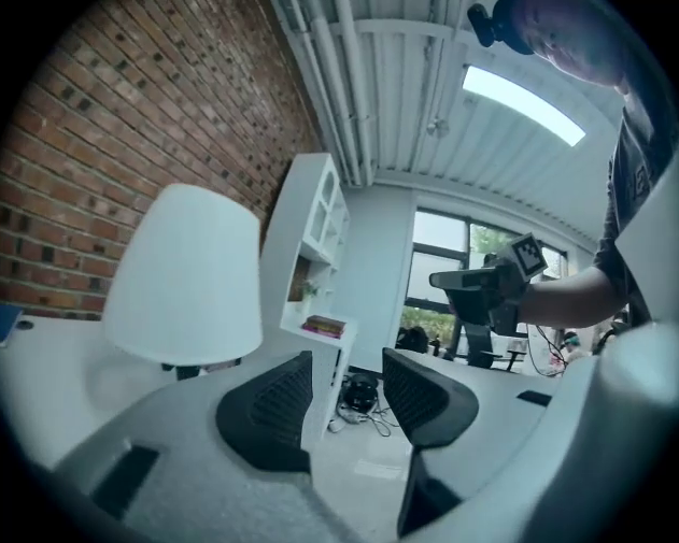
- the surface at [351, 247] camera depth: 218.6 centimetres
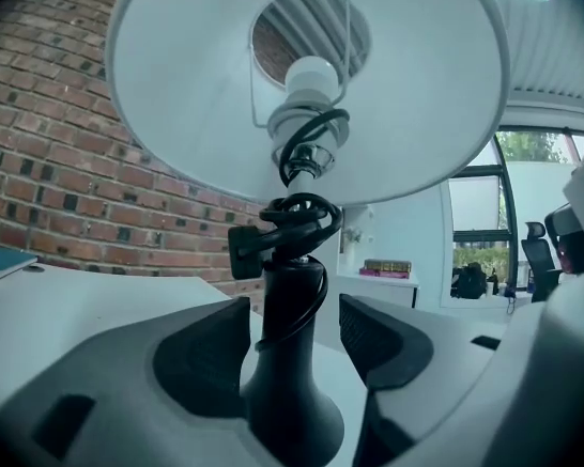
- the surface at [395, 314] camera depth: 7.5 centimetres
